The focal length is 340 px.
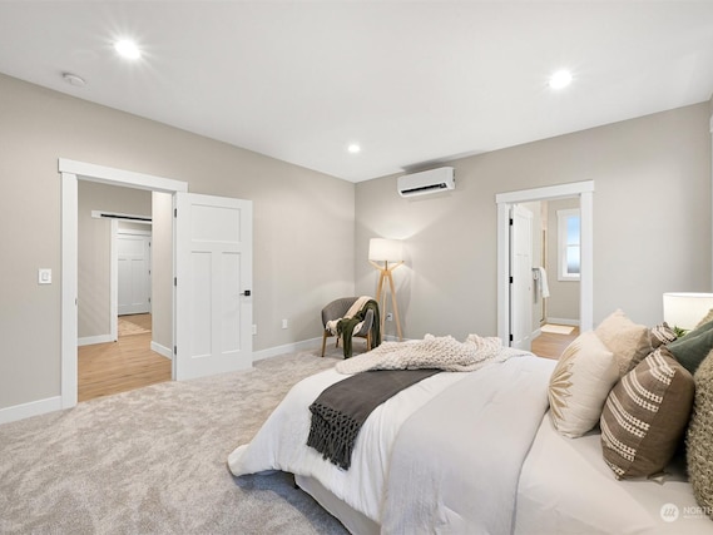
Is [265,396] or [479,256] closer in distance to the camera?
[265,396]

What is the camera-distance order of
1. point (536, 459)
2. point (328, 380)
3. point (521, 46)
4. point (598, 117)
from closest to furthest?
point (536, 459) < point (328, 380) < point (521, 46) < point (598, 117)

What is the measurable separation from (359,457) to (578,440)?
814mm

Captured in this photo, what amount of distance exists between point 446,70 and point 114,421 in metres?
3.58

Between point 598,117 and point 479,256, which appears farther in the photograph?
point 479,256

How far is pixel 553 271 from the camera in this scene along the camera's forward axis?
7.00 meters

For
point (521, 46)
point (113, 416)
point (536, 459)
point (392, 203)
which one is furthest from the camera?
point (392, 203)

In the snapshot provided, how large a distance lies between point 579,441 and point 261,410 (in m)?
2.28

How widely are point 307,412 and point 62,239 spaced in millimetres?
2626

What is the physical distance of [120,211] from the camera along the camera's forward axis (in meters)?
5.29

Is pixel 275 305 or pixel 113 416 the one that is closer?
pixel 113 416

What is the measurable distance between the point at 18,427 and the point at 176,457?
4.58 feet

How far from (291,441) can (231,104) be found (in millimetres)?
2760

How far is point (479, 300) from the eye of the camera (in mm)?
4264

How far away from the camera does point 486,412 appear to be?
54.4 inches

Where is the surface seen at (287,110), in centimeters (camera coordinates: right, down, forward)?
(-63, -143, 311)

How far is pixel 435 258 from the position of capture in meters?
4.66

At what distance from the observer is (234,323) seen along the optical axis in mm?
3837

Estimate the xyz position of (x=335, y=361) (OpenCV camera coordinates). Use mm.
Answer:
(-263, 1142, 4153)

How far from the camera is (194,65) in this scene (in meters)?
2.42

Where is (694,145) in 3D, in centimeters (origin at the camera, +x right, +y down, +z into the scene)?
(292, -105, 299)

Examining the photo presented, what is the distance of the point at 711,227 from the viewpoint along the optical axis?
2895 millimetres

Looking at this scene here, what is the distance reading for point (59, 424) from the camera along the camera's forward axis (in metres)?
2.51
